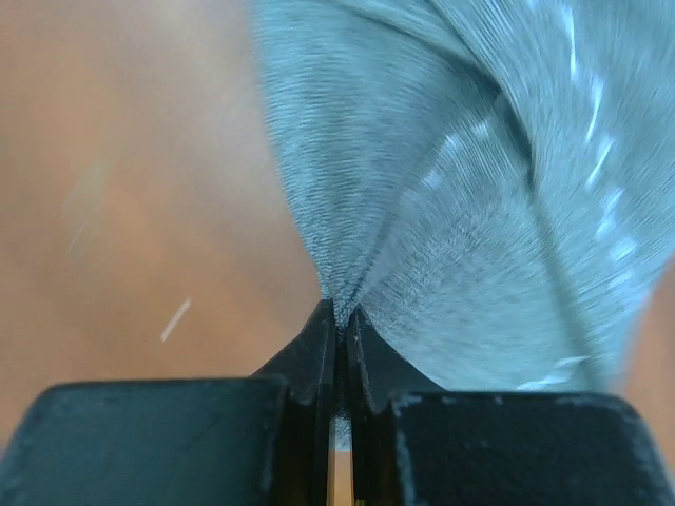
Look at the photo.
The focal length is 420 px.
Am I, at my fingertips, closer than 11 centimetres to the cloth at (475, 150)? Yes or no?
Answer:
yes
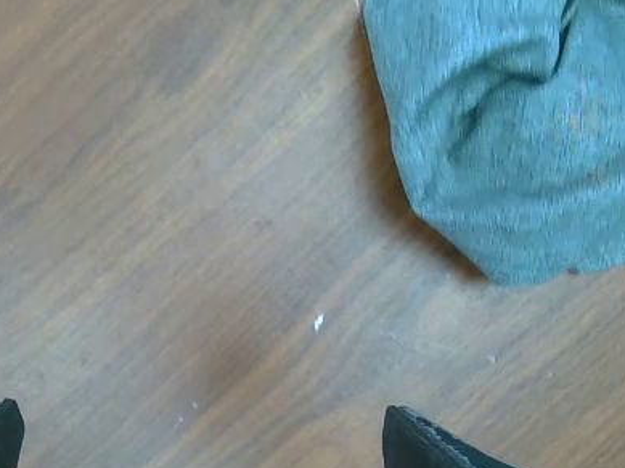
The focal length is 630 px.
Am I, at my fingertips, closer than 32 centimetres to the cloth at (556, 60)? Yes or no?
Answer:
yes
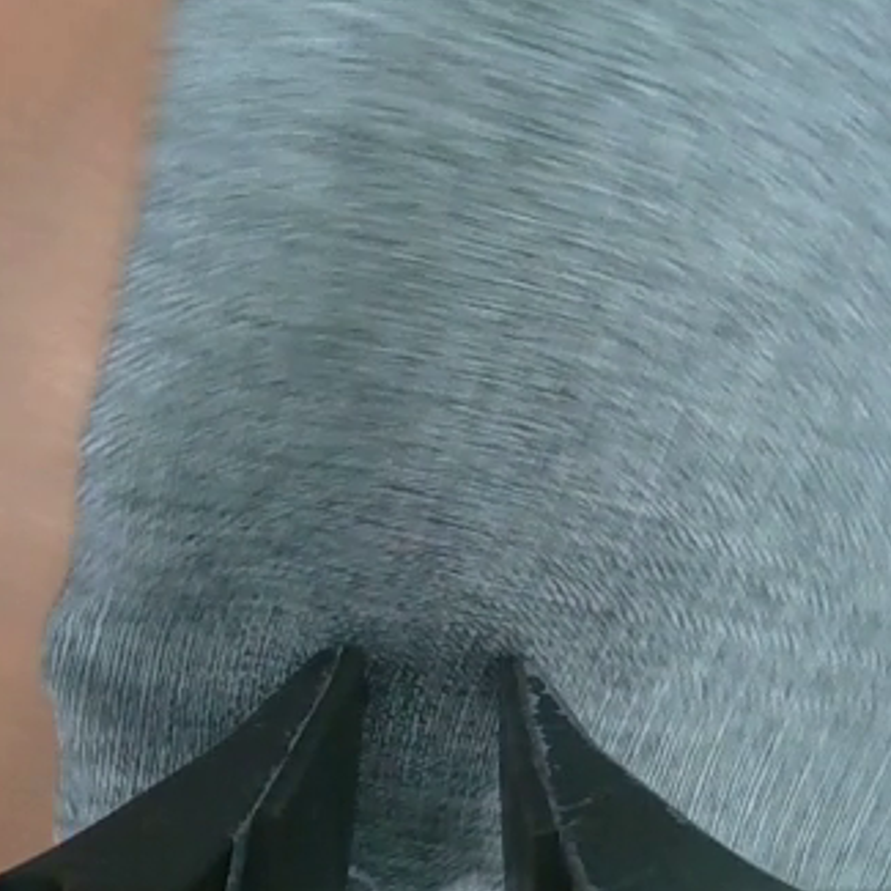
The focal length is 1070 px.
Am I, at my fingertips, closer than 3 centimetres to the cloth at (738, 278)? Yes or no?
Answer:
no
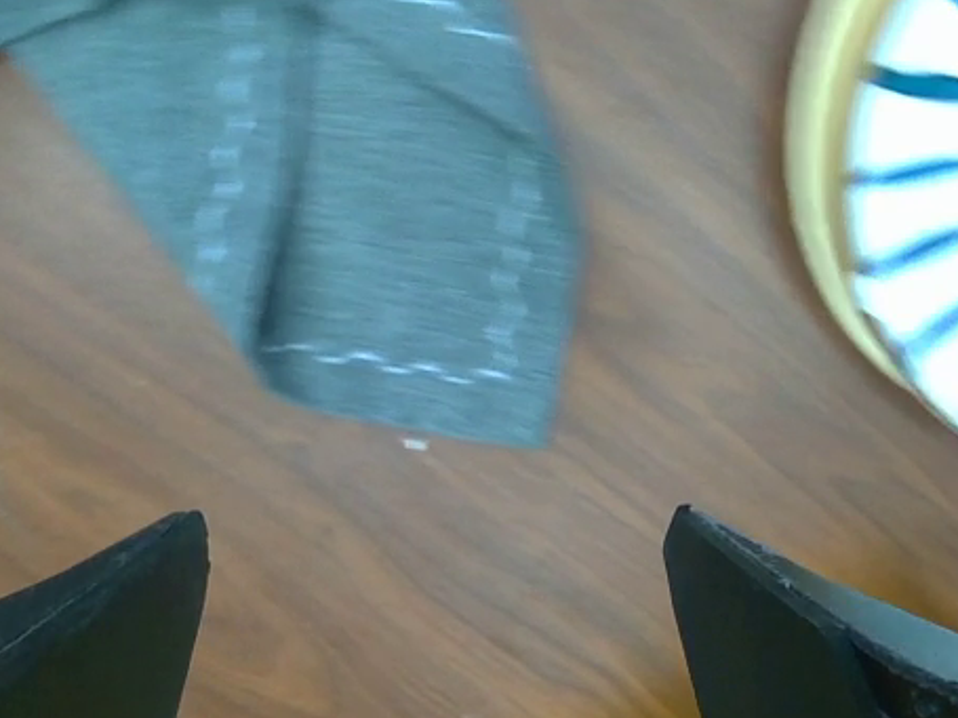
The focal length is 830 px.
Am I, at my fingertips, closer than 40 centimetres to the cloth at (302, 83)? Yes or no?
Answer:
yes
